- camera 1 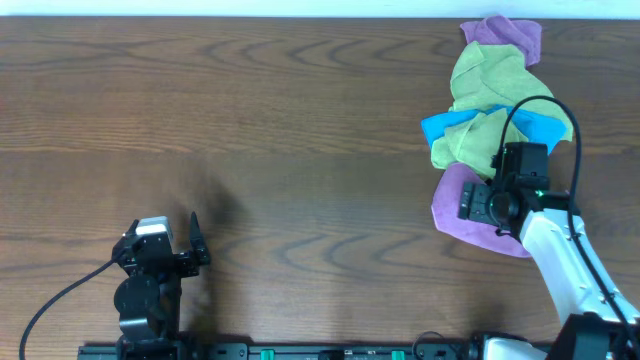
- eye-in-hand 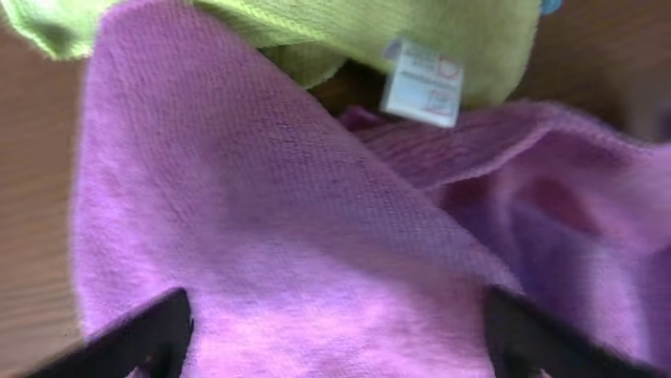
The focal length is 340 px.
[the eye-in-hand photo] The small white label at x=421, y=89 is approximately 0.022 m in width.
